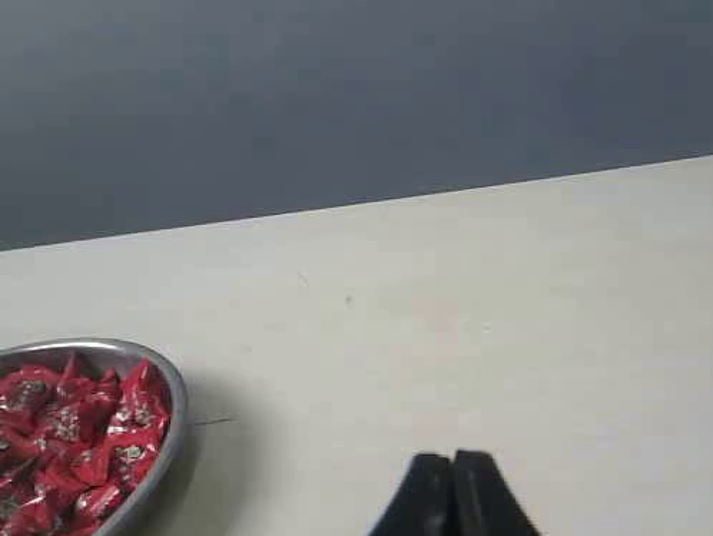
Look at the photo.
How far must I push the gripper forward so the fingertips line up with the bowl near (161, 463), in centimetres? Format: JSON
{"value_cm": 19.9}

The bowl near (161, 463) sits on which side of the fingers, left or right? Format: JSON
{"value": "left"}

